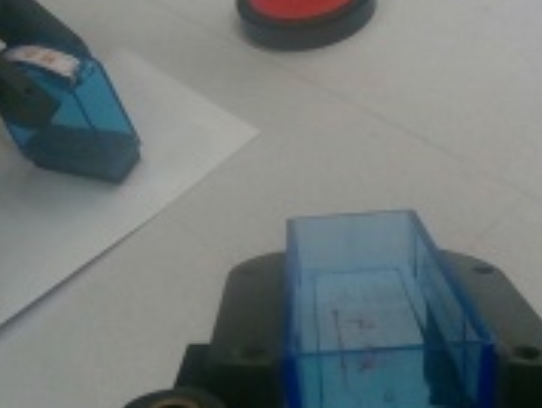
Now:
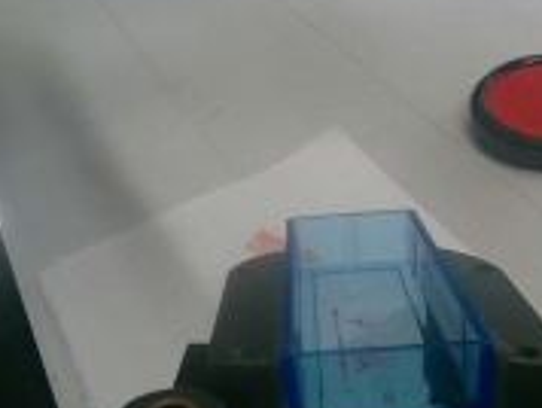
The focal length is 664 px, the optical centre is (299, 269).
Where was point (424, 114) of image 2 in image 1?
[203, 23]
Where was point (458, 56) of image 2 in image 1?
out of view
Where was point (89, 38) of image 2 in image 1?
out of view
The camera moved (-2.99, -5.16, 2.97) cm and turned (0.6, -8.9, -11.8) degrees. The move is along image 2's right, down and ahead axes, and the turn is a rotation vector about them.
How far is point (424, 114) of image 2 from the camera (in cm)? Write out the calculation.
Same point in image 1: (203, 23)
Lens distortion: small
With the camera's turn undone = (203, 23) rotated by (-0.6, 8.9, 11.8) degrees = (357, 28)
Disparity in y = 28 - 114 = -86 px
Pixels from centre = 28 - 269 = -241 px
Depth = (focal length · move down - pixels from centre · move ahead) / disparity = (664 · (-5.16) - (-241) · 2.97) / (-86) = (-3426.24 - (-715.77)) / (-86) = -2710.47 / (-86) = 31.5 cm
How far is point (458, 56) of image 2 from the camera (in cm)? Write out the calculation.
Same point in image 1: out of view, so can't triangulate
Estimated depth ≈ 34.1 cm
